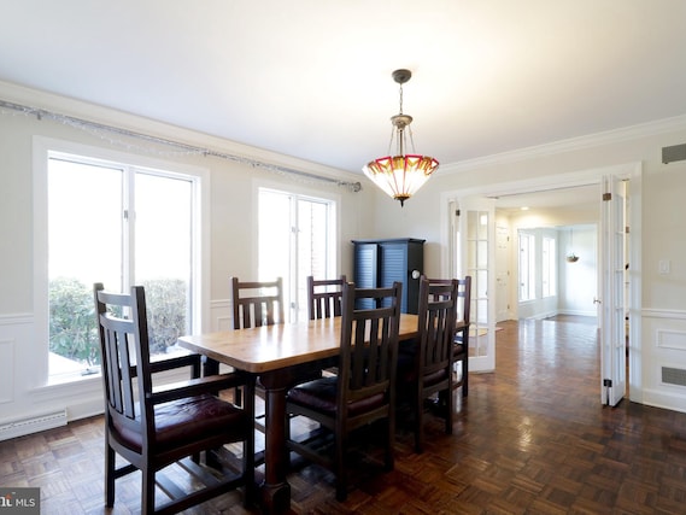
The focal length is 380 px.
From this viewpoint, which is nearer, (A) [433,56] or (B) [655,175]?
(A) [433,56]

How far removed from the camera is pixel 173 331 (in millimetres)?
3651

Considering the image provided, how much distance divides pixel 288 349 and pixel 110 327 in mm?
844

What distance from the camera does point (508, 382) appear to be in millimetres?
3931

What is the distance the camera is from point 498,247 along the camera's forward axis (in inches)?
316

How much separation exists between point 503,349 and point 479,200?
7.76 feet

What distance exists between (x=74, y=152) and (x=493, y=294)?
14.2 ft

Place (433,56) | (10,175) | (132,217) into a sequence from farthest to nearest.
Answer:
(132,217), (10,175), (433,56)

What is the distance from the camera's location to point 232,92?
279 cm

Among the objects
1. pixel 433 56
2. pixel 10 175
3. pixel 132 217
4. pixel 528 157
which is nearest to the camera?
pixel 433 56

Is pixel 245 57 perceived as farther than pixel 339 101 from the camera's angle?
No

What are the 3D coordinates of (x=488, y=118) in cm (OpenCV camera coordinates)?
(124, -118, 325)

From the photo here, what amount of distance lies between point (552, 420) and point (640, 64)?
8.42ft

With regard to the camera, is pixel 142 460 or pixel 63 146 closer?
pixel 142 460

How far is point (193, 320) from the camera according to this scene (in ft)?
12.3

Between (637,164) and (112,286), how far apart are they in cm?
480

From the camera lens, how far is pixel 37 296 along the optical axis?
112 inches

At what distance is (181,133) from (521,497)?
3800 millimetres

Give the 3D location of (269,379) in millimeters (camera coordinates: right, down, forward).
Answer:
(-363, 600, 1870)

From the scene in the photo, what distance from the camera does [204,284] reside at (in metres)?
3.74

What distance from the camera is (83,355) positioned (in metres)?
3.16

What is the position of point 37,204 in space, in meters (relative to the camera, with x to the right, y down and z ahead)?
(-2.29, -0.40, 2.84)

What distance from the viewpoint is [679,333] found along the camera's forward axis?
3281 millimetres
